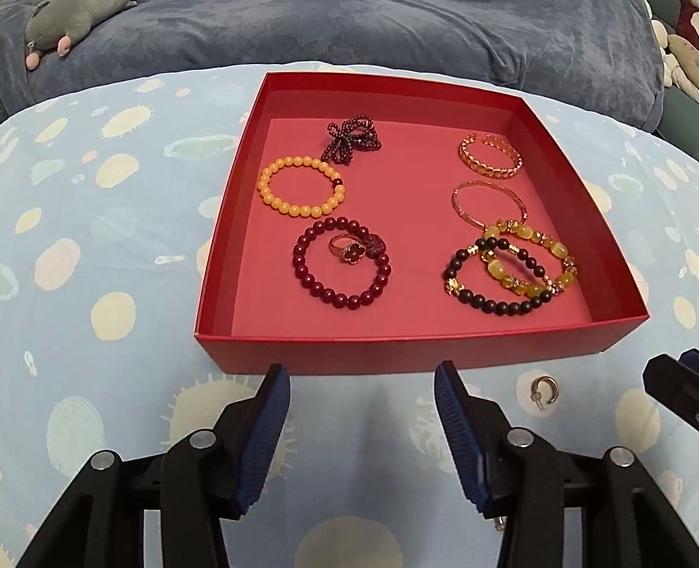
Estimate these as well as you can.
closer to viewer pixel (211, 318) vs pixel (548, 162): pixel (211, 318)
pixel (351, 44) compared to pixel (451, 102), nearer: pixel (451, 102)
lens-to-pixel (204, 465) distance: 6.9 cm
